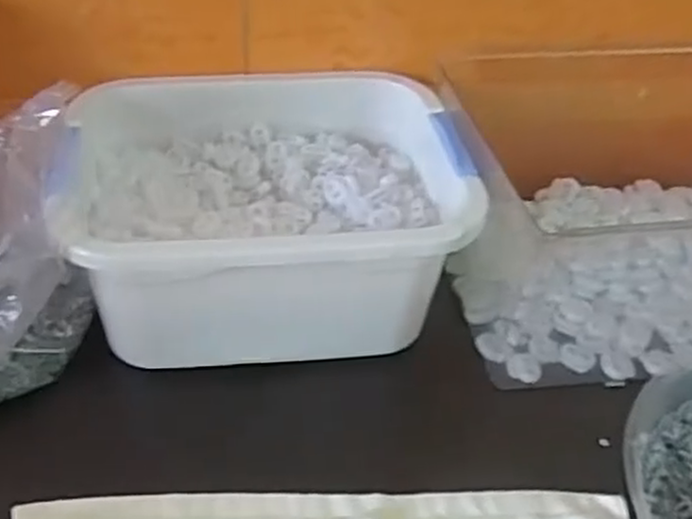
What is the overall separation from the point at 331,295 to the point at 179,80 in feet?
0.687

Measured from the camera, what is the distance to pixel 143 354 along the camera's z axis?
45.8cm

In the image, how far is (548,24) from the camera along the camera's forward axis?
551 mm

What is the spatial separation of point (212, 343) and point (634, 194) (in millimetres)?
363

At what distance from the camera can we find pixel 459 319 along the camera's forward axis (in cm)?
52.7

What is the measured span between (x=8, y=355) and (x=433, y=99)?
324 mm

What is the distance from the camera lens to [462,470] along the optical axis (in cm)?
50.1

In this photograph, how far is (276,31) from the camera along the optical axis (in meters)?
0.522

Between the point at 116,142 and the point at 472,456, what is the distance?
32.6cm

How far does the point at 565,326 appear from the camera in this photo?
1.734 feet

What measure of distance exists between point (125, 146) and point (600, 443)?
14.62 inches

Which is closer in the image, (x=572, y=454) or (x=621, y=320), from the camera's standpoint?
(x=572, y=454)

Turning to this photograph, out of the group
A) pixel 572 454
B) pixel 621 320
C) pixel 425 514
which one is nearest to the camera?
pixel 425 514

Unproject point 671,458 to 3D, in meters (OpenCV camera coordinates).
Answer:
(0.190, 0.117, 0.456)

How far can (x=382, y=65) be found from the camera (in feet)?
1.799

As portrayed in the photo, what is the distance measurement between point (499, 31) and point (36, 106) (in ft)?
1.068

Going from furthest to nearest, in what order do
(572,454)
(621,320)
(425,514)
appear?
(621,320) → (572,454) → (425,514)

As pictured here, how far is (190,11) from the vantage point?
0.502 meters

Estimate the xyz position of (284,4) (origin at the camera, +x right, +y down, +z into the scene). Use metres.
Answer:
(-0.042, -0.175, 0.510)

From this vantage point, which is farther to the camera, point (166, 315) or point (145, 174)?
point (145, 174)

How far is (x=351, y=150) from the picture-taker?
53.9 centimetres

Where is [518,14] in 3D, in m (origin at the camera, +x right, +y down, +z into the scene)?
(0.120, -0.172, 0.542)

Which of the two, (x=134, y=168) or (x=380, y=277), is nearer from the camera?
(x=380, y=277)
